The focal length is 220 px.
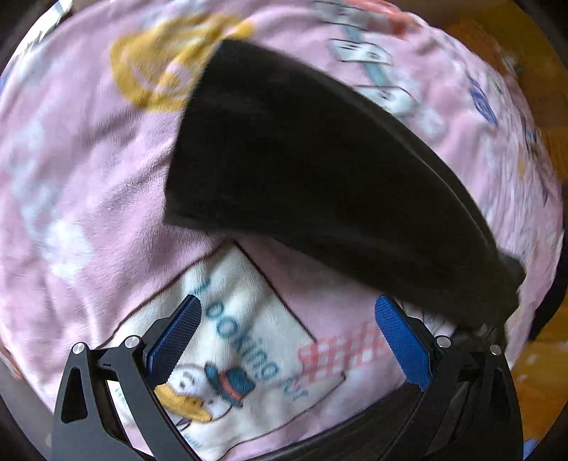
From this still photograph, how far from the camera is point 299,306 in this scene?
0.481ft

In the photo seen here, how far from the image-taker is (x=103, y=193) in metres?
0.110

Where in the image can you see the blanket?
[89,177]

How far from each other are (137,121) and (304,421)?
289 mm

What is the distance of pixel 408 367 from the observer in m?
0.070

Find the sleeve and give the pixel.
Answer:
(312, 170)

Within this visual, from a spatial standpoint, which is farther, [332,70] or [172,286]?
[332,70]

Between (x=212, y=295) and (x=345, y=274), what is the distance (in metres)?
0.092

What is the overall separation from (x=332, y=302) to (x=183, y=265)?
10.7 centimetres

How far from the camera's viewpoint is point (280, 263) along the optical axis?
0.143 meters

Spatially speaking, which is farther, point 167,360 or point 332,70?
point 332,70

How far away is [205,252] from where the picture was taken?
0.131 m

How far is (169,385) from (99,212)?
0.446 feet

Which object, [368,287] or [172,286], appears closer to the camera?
[172,286]

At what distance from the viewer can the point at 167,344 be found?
0.074 m

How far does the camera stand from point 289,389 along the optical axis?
146 mm

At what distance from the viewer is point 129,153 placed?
114 mm

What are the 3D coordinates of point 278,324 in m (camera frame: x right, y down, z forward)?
(-0.004, 0.062, 0.144)

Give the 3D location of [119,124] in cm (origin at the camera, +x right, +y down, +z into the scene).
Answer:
(-11.9, -8.0, 10.8)
